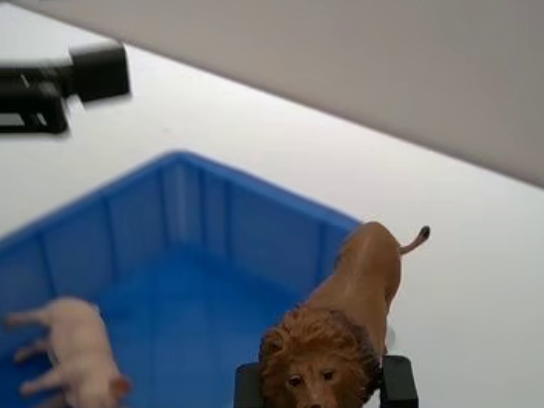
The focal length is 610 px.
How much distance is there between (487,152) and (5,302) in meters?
0.43

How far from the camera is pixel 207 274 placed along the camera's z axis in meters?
0.42

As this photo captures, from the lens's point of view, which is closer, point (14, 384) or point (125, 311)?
point (14, 384)

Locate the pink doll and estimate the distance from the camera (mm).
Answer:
(70,357), 317 mm

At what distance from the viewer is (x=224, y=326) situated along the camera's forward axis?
381mm

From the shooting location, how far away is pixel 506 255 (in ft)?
1.50

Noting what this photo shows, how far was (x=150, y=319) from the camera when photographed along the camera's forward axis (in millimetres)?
383

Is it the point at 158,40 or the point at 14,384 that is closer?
the point at 14,384

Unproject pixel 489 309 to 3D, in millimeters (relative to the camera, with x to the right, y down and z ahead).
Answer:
(148, 72, 405)

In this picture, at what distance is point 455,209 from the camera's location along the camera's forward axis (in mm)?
508

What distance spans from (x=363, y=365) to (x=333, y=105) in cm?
51.7

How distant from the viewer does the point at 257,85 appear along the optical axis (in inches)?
27.82

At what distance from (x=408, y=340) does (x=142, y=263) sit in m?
0.19

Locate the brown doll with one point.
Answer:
(346, 317)

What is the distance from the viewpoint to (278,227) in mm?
391

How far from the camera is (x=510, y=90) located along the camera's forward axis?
53.3cm

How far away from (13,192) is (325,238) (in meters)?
0.28

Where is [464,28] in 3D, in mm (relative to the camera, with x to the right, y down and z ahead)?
(171, -156, 536)
